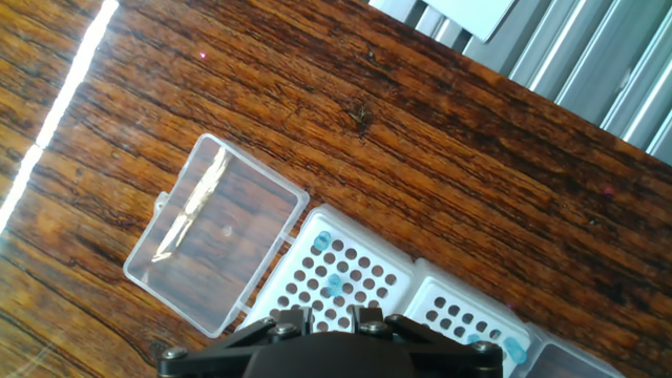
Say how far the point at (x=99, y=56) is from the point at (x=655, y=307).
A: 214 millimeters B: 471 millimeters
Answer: B
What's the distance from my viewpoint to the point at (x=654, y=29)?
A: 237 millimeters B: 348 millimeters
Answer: B
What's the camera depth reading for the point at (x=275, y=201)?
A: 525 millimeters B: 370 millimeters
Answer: B
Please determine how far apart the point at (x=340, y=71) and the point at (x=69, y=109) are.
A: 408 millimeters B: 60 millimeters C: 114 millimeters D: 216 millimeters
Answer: D
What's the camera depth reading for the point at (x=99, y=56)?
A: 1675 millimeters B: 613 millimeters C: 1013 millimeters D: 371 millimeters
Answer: D
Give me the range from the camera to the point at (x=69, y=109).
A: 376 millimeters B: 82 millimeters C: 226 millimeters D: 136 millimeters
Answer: A
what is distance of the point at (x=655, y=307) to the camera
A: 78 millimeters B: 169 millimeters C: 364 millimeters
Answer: C
